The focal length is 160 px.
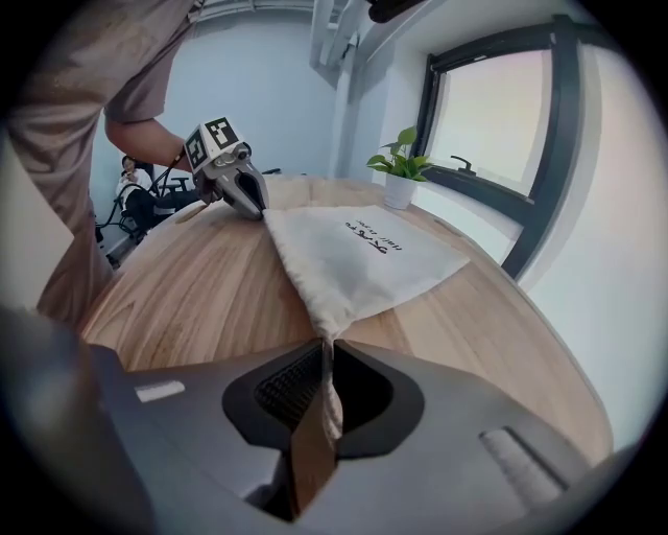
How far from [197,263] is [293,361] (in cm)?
18.2

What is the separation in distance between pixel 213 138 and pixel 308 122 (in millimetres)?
1741

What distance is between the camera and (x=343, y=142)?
50.41 inches

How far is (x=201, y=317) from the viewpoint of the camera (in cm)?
11.2

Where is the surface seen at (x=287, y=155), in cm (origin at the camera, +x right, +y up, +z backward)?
(-51.2, 120.5, -147.9)

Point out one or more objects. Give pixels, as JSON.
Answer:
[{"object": "bag", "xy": [360, 256]}, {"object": "person", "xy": [132, 181]}]

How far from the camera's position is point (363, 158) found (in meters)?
1.09

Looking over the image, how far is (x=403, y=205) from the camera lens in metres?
0.45

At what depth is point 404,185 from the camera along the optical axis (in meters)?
0.42

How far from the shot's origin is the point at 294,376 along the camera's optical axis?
0.07m

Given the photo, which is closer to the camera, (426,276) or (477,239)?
(426,276)

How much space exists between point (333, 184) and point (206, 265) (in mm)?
588

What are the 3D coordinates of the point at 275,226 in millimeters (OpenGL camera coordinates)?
(-85, 57, -214)

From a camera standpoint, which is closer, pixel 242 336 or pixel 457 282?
pixel 242 336

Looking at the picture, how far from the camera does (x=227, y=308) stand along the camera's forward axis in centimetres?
12.5

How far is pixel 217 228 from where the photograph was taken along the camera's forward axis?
0.24 meters

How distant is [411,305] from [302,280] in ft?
0.36

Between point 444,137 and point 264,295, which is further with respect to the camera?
point 444,137
